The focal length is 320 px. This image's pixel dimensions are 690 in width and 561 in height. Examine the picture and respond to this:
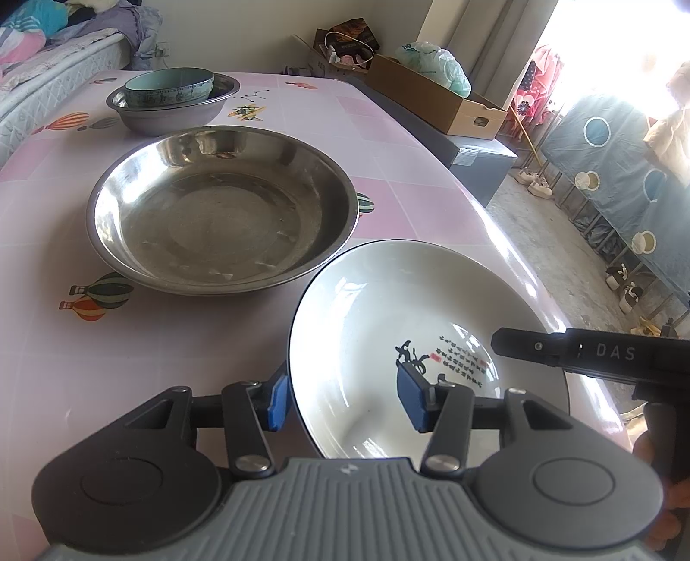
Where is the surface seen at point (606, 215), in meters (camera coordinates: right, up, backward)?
(1.678, 0.519, -1.542)

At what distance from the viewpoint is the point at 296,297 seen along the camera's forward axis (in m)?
0.206

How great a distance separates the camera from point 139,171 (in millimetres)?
204

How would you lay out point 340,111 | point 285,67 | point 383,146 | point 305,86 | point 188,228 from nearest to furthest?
point 188,228 < point 383,146 < point 340,111 < point 305,86 < point 285,67

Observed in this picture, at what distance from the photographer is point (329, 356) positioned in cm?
16.6

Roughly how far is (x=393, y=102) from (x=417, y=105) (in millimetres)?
95

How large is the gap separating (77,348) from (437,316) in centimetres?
23.0

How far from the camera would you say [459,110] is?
0.720 meters

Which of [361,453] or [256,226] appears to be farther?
[256,226]

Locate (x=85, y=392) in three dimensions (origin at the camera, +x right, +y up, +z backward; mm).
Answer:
(-142, -52, -126)

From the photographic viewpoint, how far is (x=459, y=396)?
9.1 centimetres

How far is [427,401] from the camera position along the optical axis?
0.098 meters

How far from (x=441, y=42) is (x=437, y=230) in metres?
1.422

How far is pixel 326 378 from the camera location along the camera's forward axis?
158 mm

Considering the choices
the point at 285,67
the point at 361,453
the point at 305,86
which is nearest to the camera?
the point at 361,453

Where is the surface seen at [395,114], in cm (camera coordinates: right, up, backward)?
(14.4, 55.3, -86.7)

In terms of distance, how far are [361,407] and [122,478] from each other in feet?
0.418

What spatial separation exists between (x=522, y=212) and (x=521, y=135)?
36.84 inches

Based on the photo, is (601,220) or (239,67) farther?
(601,220)

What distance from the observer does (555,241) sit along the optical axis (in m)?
1.546

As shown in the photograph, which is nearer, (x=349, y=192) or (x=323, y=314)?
(x=323, y=314)

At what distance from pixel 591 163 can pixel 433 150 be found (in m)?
1.658

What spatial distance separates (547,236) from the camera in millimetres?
1544
